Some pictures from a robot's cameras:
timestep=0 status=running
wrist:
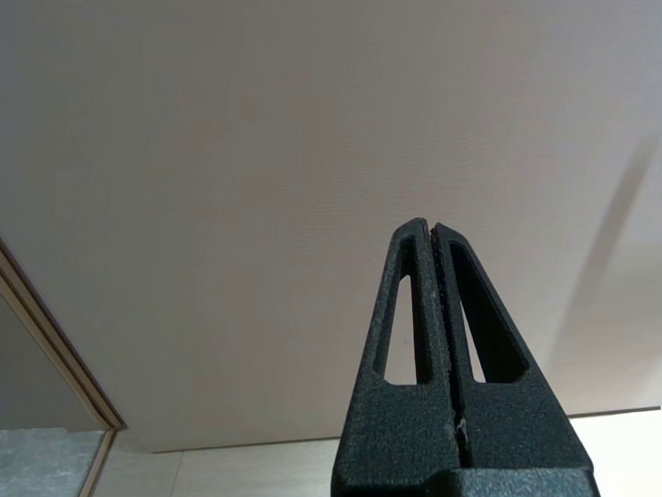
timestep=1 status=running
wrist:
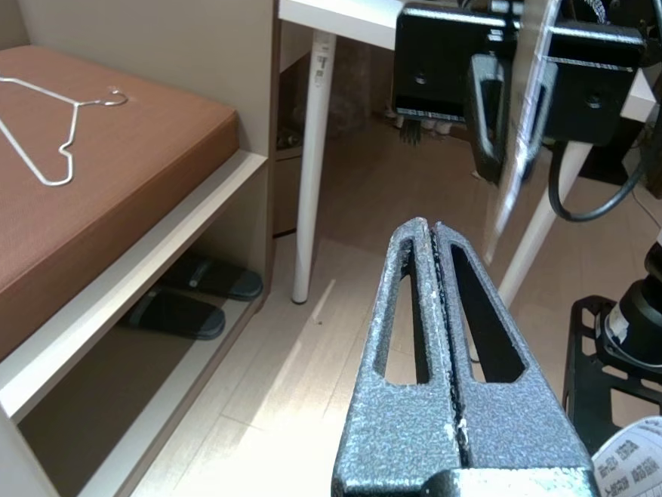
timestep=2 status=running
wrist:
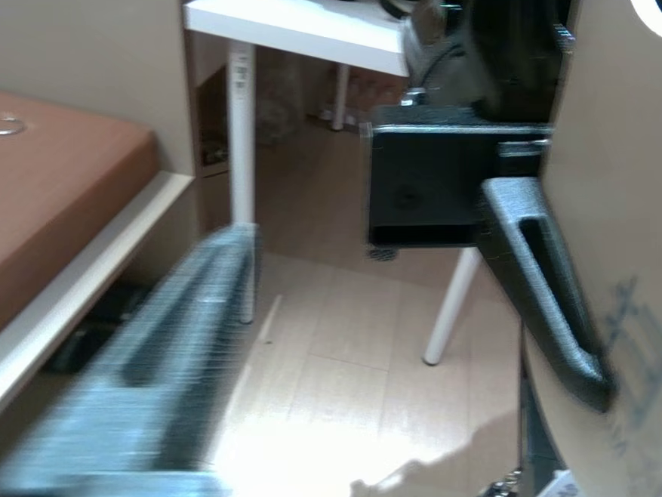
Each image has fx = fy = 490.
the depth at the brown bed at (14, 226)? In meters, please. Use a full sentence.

The distance from the camera to the brown bed at (14, 226) is 0.65 m.

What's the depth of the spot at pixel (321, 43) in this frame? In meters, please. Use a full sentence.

Measured from the camera, the spot at pixel (321, 43) is 0.74 m away.

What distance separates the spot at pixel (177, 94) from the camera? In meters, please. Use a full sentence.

The distance from the camera to the spot at pixel (177, 94) comes out to 0.84 m.

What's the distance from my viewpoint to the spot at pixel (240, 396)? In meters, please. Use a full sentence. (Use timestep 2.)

The spot at pixel (240, 396) is at a depth of 1.08 m.

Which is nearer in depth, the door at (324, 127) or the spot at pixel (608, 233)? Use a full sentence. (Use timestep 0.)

Between the spot at pixel (608, 233) and the door at (324, 127), the nearer to the camera turns out to be the door at (324, 127).

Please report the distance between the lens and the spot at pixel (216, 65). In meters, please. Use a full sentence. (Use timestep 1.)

The distance from the camera to the spot at pixel (216, 65) comes out to 0.91 m.

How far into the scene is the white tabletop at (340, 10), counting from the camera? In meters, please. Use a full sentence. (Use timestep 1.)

The z-distance from the camera to the white tabletop at (340, 10) is 0.79 m.

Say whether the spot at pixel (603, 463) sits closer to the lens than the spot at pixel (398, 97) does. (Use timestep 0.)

no

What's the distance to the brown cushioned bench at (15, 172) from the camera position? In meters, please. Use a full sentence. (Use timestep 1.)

The depth of the brown cushioned bench at (15, 172) is 0.70 m.

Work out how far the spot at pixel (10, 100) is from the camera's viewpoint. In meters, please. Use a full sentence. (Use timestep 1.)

The range from the camera to the spot at pixel (10, 100) is 0.83 m.

